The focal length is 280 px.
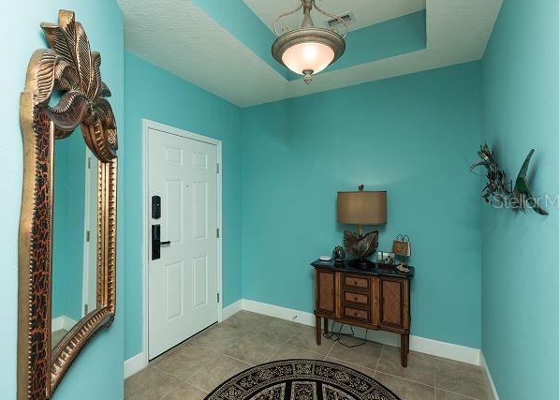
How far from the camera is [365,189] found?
2.84 meters

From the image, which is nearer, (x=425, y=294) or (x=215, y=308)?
(x=425, y=294)

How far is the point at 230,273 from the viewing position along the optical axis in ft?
11.2

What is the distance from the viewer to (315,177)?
3128mm

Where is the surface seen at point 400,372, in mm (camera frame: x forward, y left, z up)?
(2255, -978, -1394)

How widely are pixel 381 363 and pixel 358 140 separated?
81.5 inches

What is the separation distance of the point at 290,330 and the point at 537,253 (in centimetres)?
237

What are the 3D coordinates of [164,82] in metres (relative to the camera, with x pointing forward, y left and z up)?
(2.57, 1.05, 1.07)

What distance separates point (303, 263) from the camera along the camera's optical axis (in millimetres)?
3193

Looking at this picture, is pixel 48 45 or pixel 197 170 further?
pixel 197 170

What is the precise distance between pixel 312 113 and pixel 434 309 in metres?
2.31

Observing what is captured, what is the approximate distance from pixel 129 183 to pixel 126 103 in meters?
0.64

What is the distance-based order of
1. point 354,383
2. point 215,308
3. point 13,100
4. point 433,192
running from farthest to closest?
1. point 215,308
2. point 433,192
3. point 354,383
4. point 13,100

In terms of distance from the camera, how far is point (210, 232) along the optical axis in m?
3.13

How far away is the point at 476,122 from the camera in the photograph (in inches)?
94.3

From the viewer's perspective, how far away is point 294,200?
326 centimetres

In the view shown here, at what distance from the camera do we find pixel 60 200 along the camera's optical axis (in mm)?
1091

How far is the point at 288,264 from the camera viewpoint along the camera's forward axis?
3286 millimetres

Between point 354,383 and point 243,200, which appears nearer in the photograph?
point 354,383

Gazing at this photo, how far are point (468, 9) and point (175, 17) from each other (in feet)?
6.15

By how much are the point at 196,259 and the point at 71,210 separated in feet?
6.00

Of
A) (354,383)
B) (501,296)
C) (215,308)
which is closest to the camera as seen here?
(501,296)

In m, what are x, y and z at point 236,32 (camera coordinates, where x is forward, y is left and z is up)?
(2.08, 0.32, 1.24)
